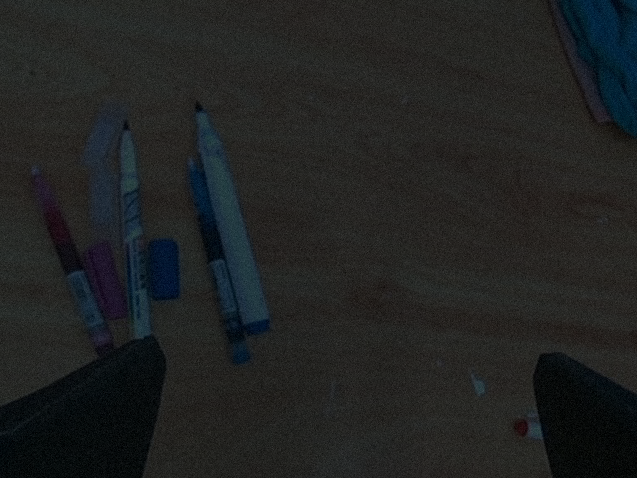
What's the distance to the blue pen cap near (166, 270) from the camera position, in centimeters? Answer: 34.5
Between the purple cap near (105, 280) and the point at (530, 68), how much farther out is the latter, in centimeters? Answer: 13.5
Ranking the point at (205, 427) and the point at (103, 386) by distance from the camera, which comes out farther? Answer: point at (205, 427)
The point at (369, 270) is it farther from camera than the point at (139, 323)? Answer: Yes
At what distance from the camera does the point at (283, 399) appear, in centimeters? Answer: 35.4
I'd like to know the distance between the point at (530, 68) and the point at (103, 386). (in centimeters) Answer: 43.3
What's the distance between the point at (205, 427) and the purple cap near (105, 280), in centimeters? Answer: 9.3
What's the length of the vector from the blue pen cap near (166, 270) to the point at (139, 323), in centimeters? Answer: 3.1
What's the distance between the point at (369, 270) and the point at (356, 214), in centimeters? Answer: 3.6
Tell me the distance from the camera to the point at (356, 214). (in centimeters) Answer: 39.9
